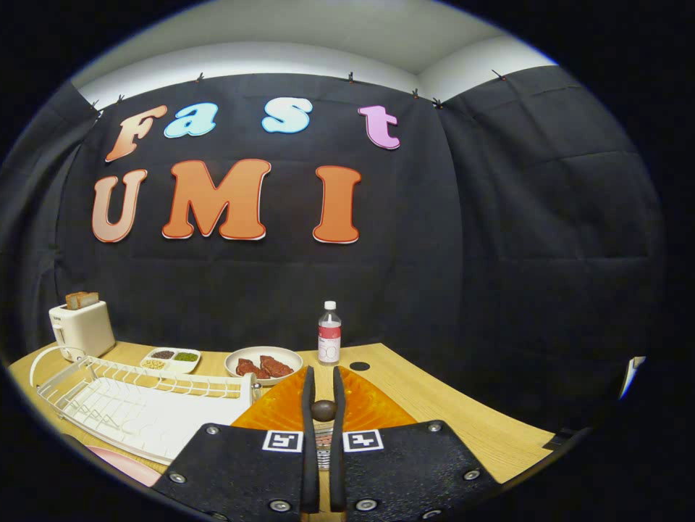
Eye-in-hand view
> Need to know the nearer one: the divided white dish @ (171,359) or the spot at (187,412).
The spot at (187,412).
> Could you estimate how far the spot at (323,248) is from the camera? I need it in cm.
74.0 cm.
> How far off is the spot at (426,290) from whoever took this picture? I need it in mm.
851 mm.
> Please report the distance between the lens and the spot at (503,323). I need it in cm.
73.9 cm.
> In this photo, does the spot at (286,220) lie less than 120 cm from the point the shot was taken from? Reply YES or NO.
YES.
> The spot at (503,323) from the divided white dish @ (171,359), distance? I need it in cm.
109.6 cm.
